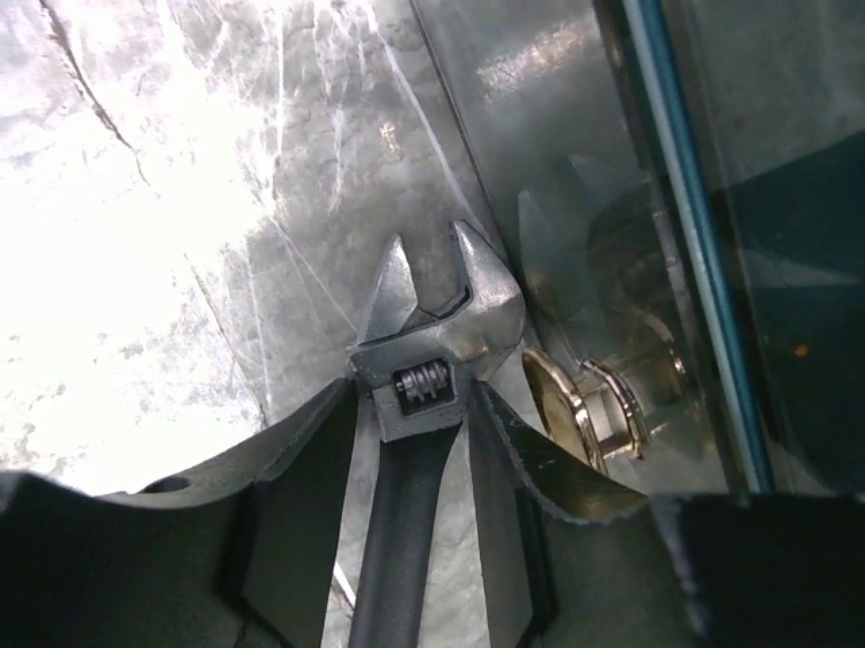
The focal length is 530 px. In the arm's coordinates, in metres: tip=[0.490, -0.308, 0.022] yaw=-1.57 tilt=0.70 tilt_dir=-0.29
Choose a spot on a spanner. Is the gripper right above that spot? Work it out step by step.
Spanner: at (415, 358)
Spot straight below the gripper: (409, 390)
Error right in the image ≈ 0.001 m
Error up in the image ≈ 0.011 m
Image right, in the arm's axes = (cos(yaw), sin(yaw)) = (cos(-1.57), sin(-1.57)) = (0.001, -1.000)
Image up, in the arm's axes = (-sin(yaw), cos(yaw)) = (1.000, 0.001)
Move = error right * image right + error up * image up = 0.001 * (0.001, -1.000) + 0.011 * (1.000, 0.001) = (0.011, -0.001) m
Goal = tip + move = (0.490, -0.308) + (0.011, -0.001) = (0.501, -0.309) m
Distance to move = sqrt(0.011^2 + (-0.001)^2) = 0.011 m
Lined up (within 0.02 m)? 0.011 < 0.02, so yes
